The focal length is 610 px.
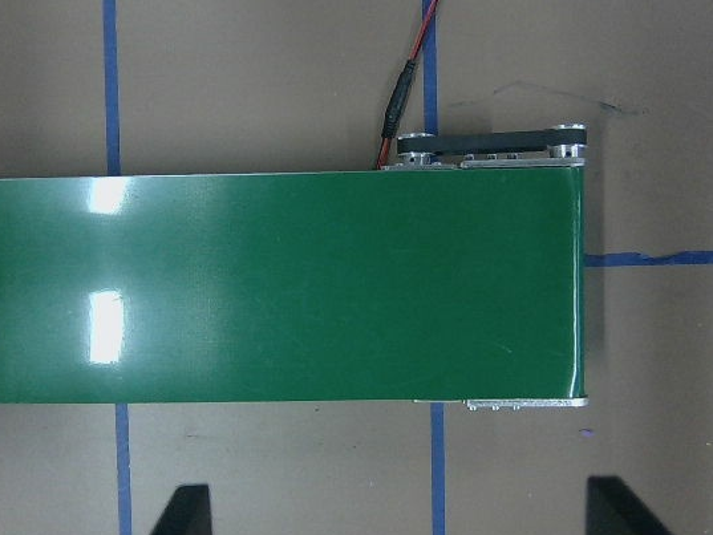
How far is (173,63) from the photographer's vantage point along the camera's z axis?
0.458 m

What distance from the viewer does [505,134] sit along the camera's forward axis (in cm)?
40.1

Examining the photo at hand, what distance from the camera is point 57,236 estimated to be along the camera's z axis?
1.320 feet

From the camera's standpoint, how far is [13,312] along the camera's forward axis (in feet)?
1.327

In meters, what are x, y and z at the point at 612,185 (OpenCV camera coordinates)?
(0.190, -0.061, 0.457)

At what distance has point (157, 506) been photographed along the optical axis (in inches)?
18.65

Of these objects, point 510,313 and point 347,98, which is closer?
point 510,313

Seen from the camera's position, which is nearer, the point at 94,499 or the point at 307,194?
the point at 307,194

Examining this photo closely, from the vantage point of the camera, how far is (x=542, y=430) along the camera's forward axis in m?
0.466

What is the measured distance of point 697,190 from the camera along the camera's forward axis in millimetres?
457

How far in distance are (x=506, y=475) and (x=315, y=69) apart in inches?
13.33

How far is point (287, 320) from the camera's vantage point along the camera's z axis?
1.322 ft

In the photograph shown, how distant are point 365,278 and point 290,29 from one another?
0.655ft

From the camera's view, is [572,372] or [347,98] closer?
[572,372]

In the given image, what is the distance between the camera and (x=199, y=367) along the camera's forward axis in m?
0.405

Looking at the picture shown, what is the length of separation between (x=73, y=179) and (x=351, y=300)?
19.8 centimetres

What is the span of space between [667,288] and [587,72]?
0.172 metres

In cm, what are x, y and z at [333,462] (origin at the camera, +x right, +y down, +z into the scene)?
(-1.7, 14.9, 47.0)

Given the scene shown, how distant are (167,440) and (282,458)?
0.089 m

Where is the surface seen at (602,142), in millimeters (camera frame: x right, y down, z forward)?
(182, -93, 456)

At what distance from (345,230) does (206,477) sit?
0.227 meters
